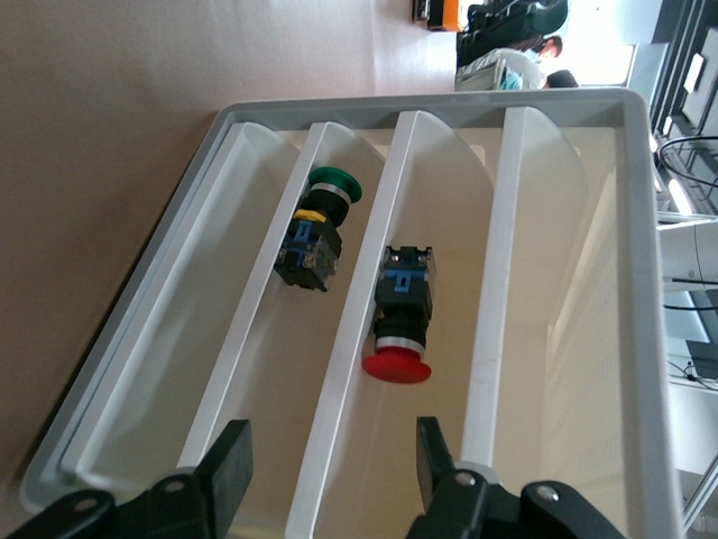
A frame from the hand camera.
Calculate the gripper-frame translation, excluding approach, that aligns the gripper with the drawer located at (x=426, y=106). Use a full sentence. Aiming the tool tip at the drawer located at (x=426, y=106) without moving forward requires 52 millimetres right and 162 millimetres up.
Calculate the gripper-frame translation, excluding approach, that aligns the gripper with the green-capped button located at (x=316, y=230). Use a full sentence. Aiming the tool tip at the green-capped button located at (x=316, y=230) without moving forward requires 19 millimetres left and 80 millimetres up.
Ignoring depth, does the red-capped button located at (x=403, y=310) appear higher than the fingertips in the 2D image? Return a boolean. True.
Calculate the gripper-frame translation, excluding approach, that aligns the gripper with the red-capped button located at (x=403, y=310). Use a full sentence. Aiming the tool tip at the red-capped button located at (x=403, y=310) without moving forward requires 34 millimetres right and 34 millimetres up.
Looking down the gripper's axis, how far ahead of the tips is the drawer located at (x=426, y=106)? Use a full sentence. The approach-axis offset between the TCP and the drawer located at (x=426, y=106) is 135 millimetres.
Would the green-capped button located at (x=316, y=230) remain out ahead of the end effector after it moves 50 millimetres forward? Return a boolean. True
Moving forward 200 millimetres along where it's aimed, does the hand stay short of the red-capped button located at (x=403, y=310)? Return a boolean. False
